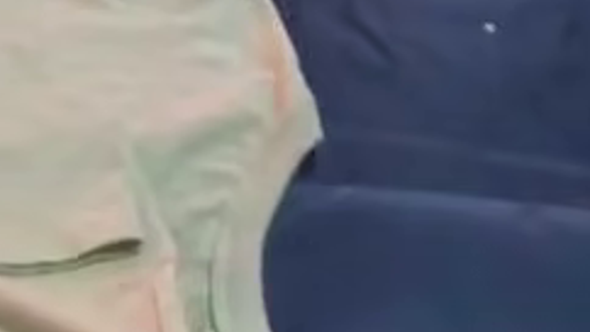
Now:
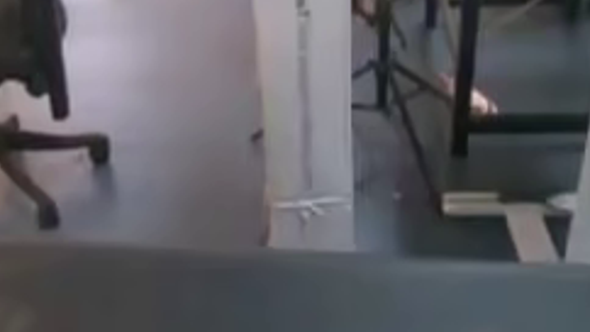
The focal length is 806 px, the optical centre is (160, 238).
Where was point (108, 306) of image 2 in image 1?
out of view
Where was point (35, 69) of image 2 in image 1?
out of view
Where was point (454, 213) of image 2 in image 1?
out of view
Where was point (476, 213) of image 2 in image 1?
out of view
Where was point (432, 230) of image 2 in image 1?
out of view
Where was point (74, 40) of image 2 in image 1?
out of view
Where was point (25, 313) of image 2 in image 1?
out of view
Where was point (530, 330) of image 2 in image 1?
out of view
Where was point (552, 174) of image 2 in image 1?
out of view
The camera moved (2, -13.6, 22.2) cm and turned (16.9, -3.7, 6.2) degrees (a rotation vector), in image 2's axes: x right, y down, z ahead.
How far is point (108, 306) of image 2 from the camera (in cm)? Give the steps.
In image 1: out of view, so can't triangulate
Depth: about 39.0 cm
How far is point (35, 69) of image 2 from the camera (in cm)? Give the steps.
In image 1: out of view, so can't triangulate
Depth: about 188.6 cm
